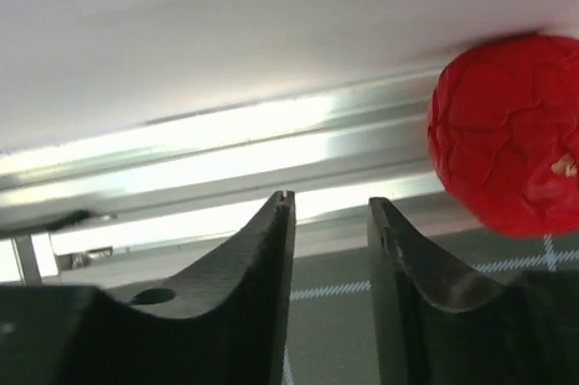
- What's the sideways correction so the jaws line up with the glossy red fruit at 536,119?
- 5.8 cm to the right
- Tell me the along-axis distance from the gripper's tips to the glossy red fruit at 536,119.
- 1.2 cm
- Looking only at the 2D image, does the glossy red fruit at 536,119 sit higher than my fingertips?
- yes
